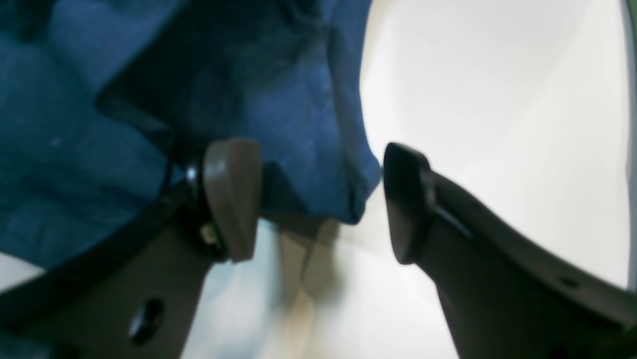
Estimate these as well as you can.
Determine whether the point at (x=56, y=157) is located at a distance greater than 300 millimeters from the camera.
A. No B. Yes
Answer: A
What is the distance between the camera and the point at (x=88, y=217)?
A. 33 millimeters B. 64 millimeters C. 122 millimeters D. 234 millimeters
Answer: C
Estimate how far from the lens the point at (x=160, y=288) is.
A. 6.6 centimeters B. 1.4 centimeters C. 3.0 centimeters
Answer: A
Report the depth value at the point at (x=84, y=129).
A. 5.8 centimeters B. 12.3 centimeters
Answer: B
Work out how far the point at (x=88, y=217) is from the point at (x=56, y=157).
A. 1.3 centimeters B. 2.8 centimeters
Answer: B
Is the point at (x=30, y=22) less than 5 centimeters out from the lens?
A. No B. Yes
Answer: A
